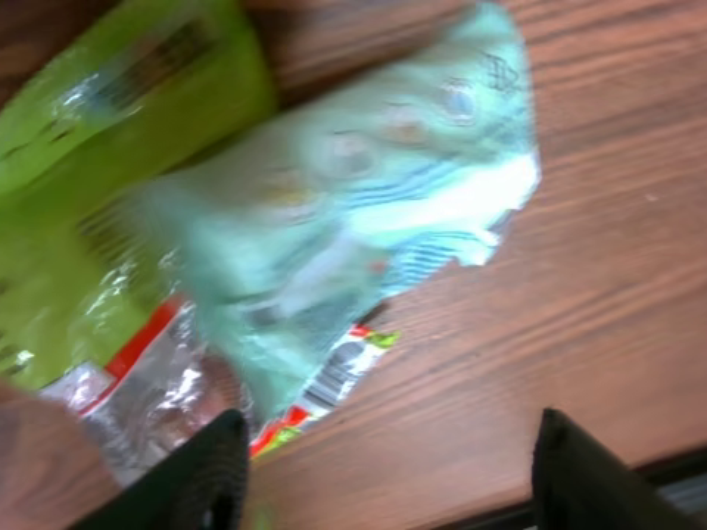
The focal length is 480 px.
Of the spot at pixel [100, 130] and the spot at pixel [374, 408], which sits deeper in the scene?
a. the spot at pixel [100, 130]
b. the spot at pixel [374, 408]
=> b
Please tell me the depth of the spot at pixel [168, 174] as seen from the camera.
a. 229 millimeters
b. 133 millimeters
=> b
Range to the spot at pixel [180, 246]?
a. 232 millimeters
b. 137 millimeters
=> b
